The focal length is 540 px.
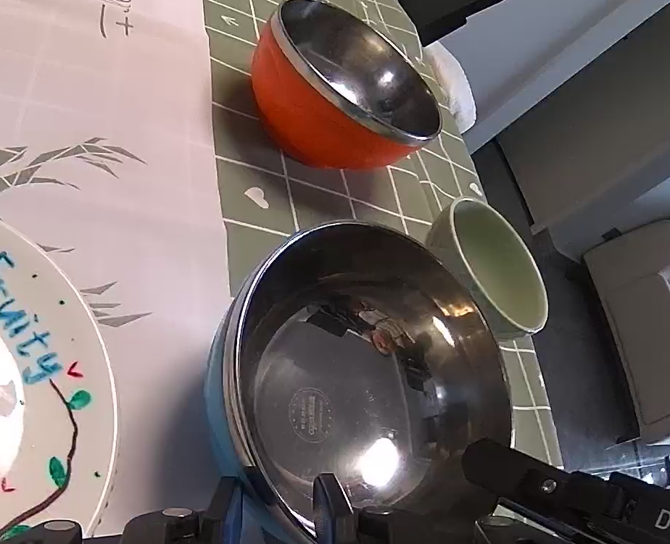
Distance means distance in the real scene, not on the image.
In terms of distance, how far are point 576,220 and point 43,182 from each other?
8.494ft

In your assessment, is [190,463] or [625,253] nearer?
[190,463]

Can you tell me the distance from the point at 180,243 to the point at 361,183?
0.164 m

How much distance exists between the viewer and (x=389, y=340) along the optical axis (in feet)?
0.695

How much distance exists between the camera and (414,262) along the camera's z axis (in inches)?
8.69

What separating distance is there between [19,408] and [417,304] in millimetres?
156

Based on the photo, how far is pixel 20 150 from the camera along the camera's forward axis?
0.219 m

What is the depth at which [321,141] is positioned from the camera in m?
0.305

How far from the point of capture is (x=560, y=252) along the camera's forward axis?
2.604m

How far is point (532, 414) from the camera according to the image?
369 mm

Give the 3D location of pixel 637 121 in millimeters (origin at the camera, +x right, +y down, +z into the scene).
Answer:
(1435, -766, 2226)

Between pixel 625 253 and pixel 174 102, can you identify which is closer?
pixel 174 102

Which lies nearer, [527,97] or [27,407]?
[27,407]

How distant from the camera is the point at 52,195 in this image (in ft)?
0.713

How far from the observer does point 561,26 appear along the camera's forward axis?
51.84 inches

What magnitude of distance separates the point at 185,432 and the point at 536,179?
2.738m

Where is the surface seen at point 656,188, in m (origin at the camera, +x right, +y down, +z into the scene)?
(1.481, -0.438, 2.168)

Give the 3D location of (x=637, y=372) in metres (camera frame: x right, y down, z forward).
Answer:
(1.408, 0.406, 2.197)

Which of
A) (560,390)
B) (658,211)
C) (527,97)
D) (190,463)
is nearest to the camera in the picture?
(190,463)

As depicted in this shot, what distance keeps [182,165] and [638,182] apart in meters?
2.457

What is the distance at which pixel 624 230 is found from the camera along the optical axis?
243.0 cm

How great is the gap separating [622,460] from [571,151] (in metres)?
1.502

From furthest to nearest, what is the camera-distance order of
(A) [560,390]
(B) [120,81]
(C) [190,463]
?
1. (A) [560,390]
2. (B) [120,81]
3. (C) [190,463]
